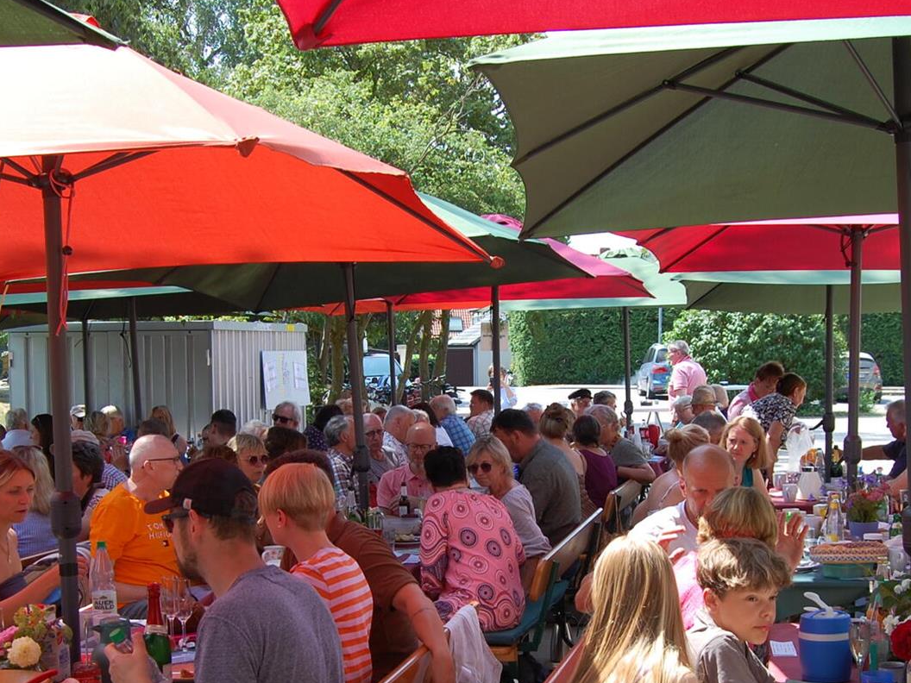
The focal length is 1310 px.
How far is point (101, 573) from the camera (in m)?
4.61
